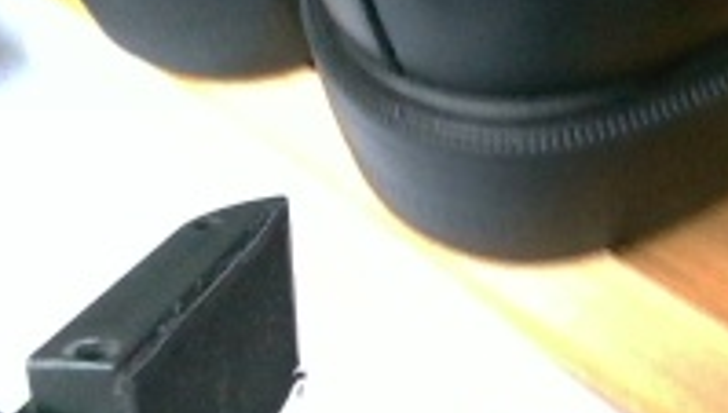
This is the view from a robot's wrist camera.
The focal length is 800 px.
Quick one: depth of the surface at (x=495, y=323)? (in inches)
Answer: Maybe 5.4 inches.
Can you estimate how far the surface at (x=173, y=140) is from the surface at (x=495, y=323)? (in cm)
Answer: I'd say 8.7 centimetres.
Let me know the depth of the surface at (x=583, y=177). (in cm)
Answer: The camera is 11.4 centimetres from the surface at (x=583, y=177).
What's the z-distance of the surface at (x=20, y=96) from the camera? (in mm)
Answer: It's roughly 210 millimetres from the lens.
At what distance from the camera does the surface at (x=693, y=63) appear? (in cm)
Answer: 10.7 centimetres from the camera.
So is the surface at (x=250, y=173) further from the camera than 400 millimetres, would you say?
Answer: No.
